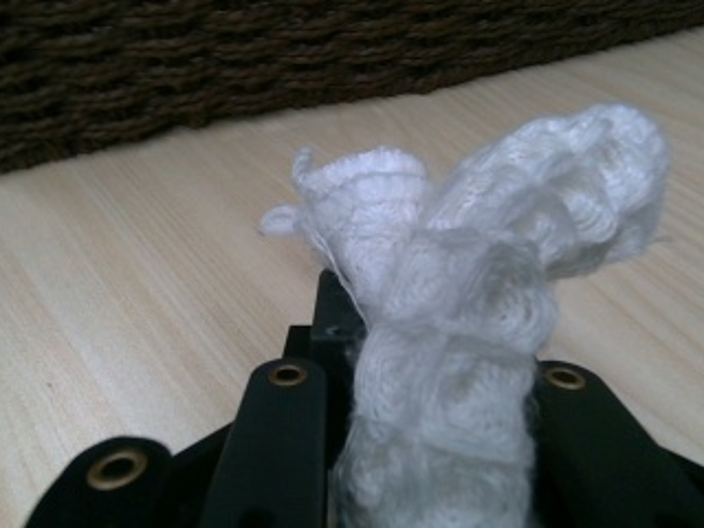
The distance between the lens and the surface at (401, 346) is 7.2 centimetres.
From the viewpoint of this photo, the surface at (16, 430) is 14.1 centimetres away.
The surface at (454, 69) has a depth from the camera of 21.6 centimetres.
